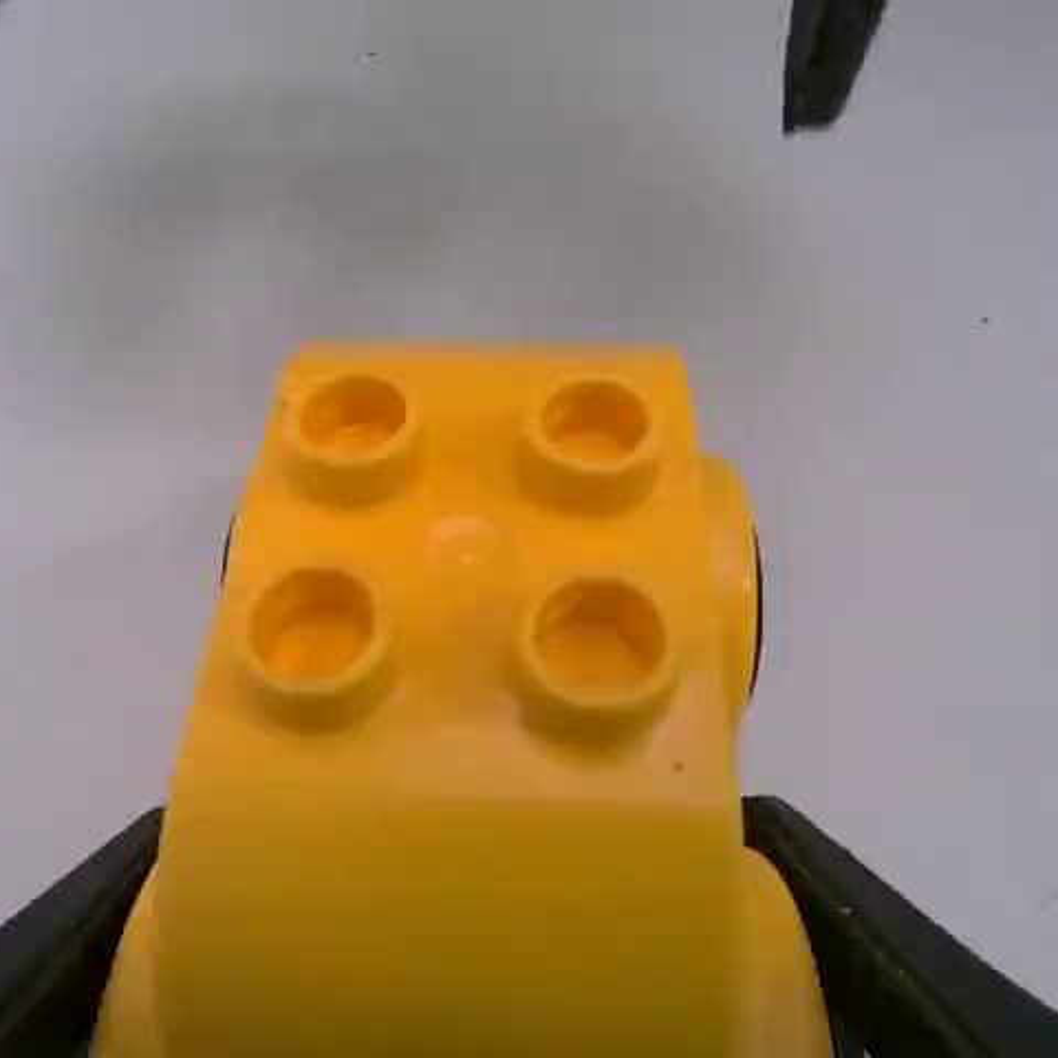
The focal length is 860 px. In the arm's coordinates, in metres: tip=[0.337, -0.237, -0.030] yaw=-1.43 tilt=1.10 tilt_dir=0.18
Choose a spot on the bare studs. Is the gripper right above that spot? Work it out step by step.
Bare studs: at (598, 644)
Going straight down, the gripper lands at: (464, 849)
Error right in the picture ~ 0.014 m
Error up in the picture ~ 0.005 m
Picture right, in the arm's axes = (cos(yaw), sin(yaw)) = (cos(-1.43), sin(-1.43)) = (0.140, -0.990)
Picture up, in the arm's axes = (-sin(yaw), cos(yaw)) = (0.990, 0.140)
Move = error right * picture right + error up * picture up = 0.014 * (0.140, -0.990) + 0.005 * (0.990, 0.140) = (0.007, -0.013) m
Target = tip + move = (0.337, -0.237) + (0.007, -0.013) = (0.344, -0.250) m
Distance to move = sqrt(0.007**2 + (-0.013)**2) = 0.015 m
Lined up (within 0.02 m)? 0.015 < 0.02, so yes
